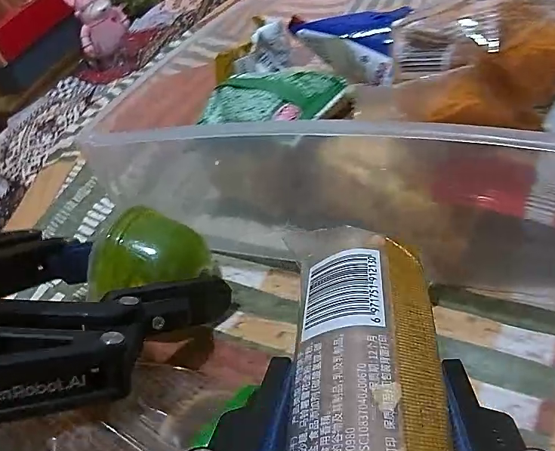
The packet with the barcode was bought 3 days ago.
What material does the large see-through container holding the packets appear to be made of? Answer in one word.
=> Plastic
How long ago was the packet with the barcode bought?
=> 3 days ago
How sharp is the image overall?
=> Somewhat soft and grainy
Which object has the greater depth, the point at (282, 278) or the pink toy near (99, 16)? Answer in JSON.
=> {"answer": "pink toy near (99, 16)"}
From this vantage point, how far off is the point at (553, 254), in mm? Answer in JSON.
=> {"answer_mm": 133}
Camera-to-bin near (526, 133) range, in mm? Answer in JSON.
=> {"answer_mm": 108}
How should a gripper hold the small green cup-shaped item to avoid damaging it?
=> Gently, without squeezing hard
